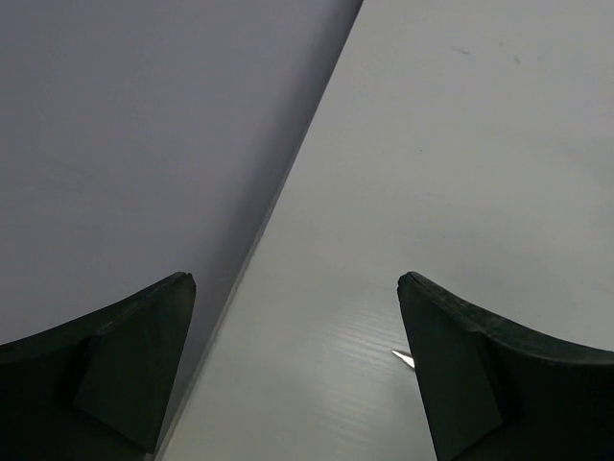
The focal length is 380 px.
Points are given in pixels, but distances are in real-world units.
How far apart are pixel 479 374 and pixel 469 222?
26.1 cm

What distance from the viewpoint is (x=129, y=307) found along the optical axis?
0.338 ft

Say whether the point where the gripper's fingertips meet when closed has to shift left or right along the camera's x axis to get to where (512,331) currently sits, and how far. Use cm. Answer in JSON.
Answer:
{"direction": "right", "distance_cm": 5.1}

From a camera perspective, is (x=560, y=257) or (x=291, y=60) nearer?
(x=560, y=257)

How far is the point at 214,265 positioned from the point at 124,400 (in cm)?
25.9

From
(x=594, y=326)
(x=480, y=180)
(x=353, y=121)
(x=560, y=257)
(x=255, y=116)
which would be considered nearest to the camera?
(x=594, y=326)

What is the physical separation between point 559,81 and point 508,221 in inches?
6.18

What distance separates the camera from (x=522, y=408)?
0.063 metres

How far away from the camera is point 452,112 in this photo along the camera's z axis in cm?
36.2

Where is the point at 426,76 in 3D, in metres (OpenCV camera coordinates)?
(0.121, -0.165, 0.386)

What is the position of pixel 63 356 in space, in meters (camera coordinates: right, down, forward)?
(-0.047, 0.023, 0.072)

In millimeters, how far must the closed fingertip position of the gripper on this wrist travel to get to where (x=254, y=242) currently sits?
216

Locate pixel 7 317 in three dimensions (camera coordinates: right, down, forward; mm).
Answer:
(-157, 42, 192)

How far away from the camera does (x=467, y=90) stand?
1.208 ft

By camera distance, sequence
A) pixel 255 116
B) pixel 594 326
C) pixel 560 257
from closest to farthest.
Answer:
pixel 594 326
pixel 560 257
pixel 255 116

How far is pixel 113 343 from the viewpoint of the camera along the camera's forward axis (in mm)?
89

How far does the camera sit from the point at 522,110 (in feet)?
1.137

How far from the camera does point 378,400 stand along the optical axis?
0.277 m

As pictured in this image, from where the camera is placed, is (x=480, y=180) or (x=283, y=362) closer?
(x=283, y=362)

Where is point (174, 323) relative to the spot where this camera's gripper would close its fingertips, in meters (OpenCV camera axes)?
(-0.040, 0.013, -0.022)

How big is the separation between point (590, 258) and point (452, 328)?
26.2 cm

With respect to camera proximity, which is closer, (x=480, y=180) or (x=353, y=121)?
(x=480, y=180)

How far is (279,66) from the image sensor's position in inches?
14.80

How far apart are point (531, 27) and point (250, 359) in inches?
16.80

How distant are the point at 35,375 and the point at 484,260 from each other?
302 mm

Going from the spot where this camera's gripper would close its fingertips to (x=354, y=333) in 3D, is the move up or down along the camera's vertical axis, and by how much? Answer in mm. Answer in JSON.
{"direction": "down", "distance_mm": 62}

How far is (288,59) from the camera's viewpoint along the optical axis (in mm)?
386
